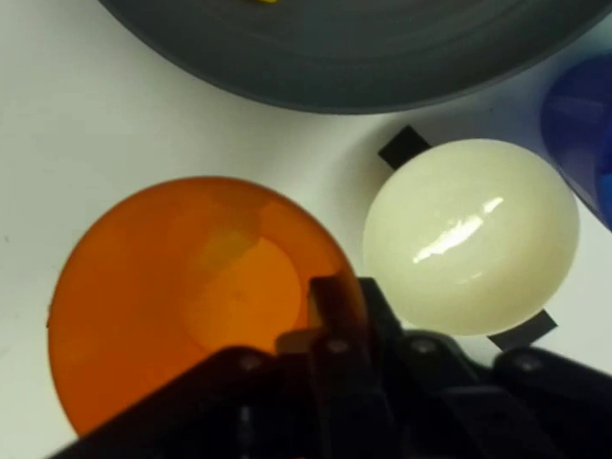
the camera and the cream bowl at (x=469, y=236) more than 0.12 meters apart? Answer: yes
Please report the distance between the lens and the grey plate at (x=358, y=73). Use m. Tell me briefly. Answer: 0.256 meters or so.
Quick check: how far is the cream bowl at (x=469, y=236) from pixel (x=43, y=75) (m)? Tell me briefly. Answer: My estimate is 0.198 meters.
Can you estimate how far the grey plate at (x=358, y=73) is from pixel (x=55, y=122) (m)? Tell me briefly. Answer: I get 0.133 meters.
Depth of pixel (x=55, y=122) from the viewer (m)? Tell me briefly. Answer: 0.269 meters or so.
